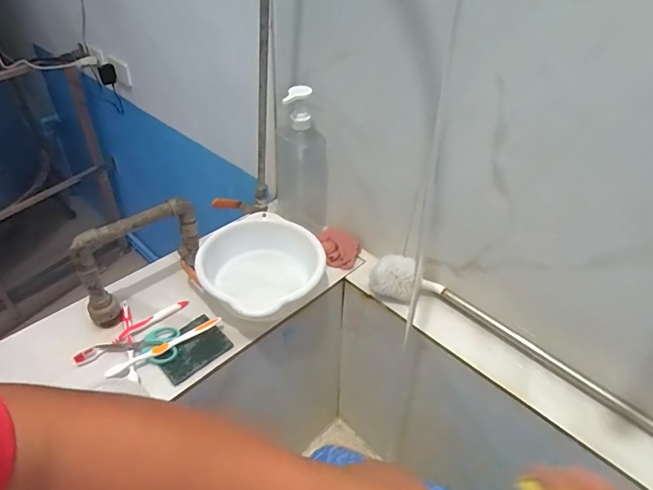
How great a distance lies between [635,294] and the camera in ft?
1.723

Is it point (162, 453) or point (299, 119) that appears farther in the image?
point (299, 119)

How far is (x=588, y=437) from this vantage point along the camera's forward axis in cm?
57.3

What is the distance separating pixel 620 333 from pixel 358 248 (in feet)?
1.311

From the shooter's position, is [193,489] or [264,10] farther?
[264,10]

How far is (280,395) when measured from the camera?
770mm

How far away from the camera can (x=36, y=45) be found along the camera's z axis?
1.758m

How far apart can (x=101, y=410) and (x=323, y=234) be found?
1.930 ft

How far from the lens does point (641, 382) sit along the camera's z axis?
1.852ft

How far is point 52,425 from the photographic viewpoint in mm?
263

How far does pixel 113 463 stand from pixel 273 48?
67.9 cm

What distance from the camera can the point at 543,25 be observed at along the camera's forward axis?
47.2cm

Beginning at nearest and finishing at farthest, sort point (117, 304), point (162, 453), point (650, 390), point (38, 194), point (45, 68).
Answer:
point (162, 453), point (650, 390), point (117, 304), point (45, 68), point (38, 194)

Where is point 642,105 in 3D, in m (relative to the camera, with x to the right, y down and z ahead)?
(0.318, -0.142, 0.470)

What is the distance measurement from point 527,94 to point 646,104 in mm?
109

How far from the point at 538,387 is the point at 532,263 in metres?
0.170

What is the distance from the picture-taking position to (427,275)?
2.395ft

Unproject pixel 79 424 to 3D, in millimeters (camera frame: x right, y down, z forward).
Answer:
(-164, 119, 270)

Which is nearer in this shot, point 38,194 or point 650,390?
point 650,390

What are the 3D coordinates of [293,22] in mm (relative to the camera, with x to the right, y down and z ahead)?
(-58, -369, 711)

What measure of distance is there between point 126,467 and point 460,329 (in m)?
0.540

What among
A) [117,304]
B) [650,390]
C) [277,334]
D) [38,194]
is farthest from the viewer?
[38,194]

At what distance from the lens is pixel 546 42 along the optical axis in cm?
48.0
